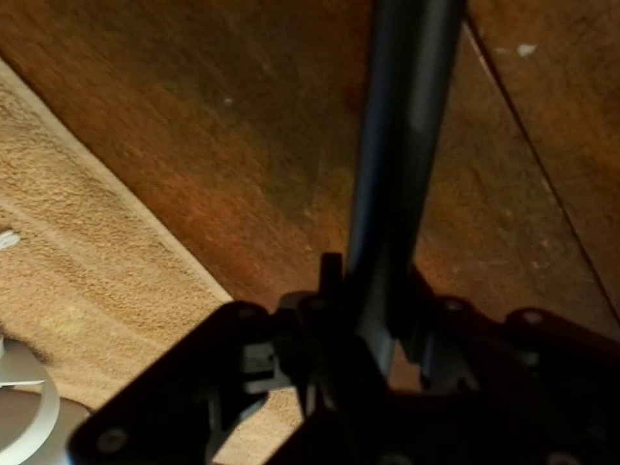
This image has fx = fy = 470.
[request] Which has the lower depth value, the point at 524,47 or the point at 16,216?
[reply] the point at 524,47
[request] Which has the lower depth value, the point at 303,279 or the point at 320,84?
[reply] the point at 320,84
[request] Which has the lower depth value, the point at 31,179 or the point at 110,61?
[reply] the point at 110,61
[request] What depth does the camera see the point at 287,147 at?
[reply] 0.199 meters
